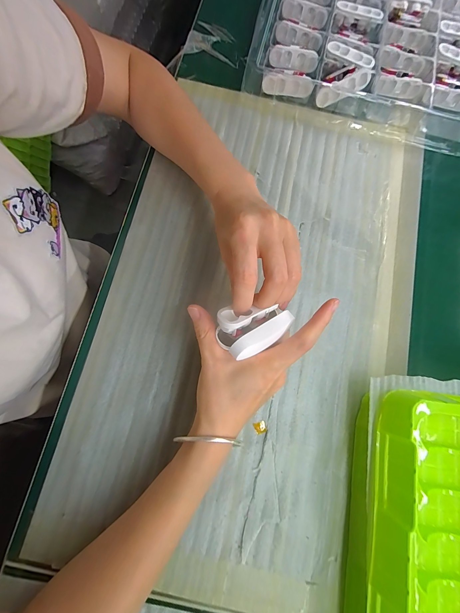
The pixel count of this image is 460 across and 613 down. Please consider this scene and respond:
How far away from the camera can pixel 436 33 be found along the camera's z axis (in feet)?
1.11

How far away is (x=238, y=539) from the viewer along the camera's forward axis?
23.3 centimetres

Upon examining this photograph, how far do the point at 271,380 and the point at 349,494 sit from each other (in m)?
0.15

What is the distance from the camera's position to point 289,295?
8.16 inches

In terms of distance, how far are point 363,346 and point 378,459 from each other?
0.350 feet

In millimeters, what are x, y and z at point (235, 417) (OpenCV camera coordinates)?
(5, 88, 202)

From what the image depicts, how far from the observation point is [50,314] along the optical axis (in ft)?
0.81

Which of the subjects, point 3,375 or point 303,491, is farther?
point 303,491

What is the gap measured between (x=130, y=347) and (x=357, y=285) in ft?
0.83

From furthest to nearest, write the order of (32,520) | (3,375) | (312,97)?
(312,97)
(32,520)
(3,375)

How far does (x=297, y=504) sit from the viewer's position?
238mm

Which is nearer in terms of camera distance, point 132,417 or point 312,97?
point 132,417

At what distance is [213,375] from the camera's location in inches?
7.99

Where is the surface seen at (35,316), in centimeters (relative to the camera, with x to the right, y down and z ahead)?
(-17.1, 0.9, 22.5)

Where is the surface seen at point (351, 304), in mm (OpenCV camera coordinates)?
(133, -2, 279)

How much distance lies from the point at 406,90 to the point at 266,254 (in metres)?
0.36

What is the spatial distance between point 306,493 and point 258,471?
0.05 meters

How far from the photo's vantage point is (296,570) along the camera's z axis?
23.0 cm

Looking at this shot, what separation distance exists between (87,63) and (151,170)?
0.350 feet

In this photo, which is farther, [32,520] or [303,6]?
[303,6]

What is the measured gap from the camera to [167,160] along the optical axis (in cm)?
30.3

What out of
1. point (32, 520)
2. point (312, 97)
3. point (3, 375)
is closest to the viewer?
point (3, 375)

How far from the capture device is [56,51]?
0.19 meters
